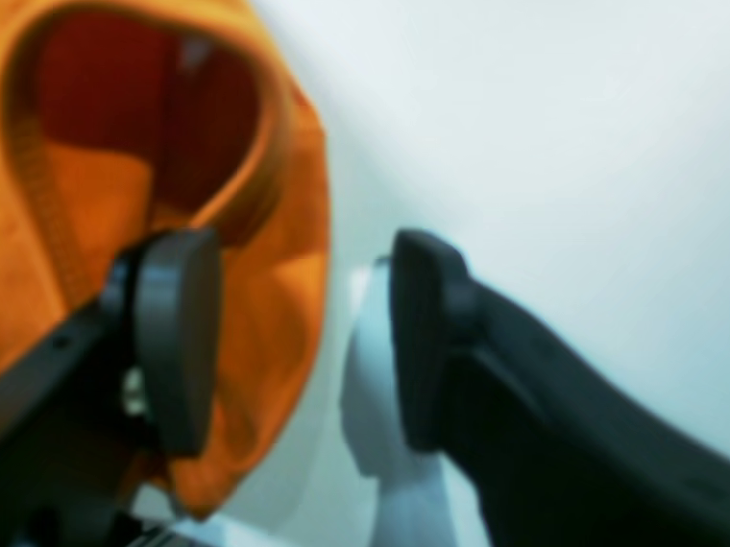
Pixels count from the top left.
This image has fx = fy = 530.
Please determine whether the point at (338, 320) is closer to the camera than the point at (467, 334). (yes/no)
No.
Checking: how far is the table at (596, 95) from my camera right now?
12.3 cm.
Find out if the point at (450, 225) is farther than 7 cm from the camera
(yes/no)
Yes.
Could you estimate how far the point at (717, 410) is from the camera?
12.2 cm.
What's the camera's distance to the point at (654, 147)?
12.2 cm.
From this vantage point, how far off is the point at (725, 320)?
12.1 cm.
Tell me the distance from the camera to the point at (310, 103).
12.8 cm.
